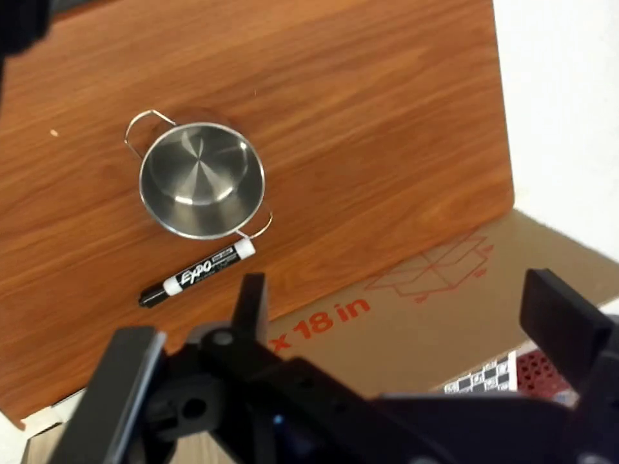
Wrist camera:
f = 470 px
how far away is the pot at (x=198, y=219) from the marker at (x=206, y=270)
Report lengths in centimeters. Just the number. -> 6.6
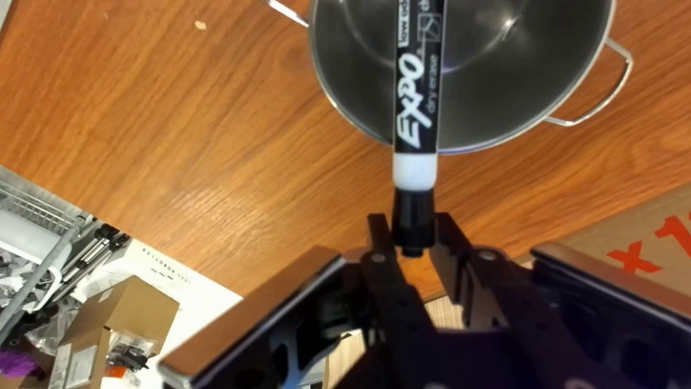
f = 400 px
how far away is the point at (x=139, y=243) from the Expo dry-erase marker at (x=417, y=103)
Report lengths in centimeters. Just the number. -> 145.6
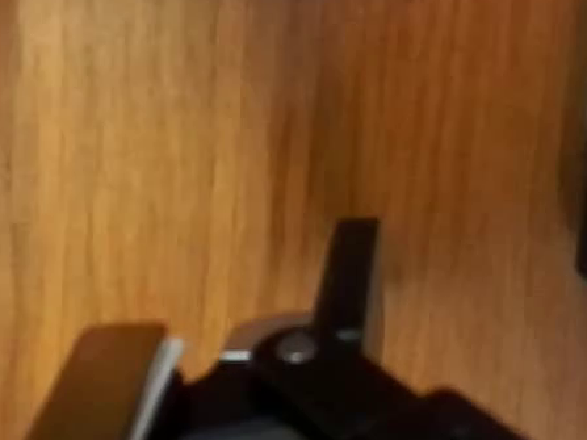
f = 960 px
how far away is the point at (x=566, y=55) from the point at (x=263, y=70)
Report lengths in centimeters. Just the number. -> 4.9
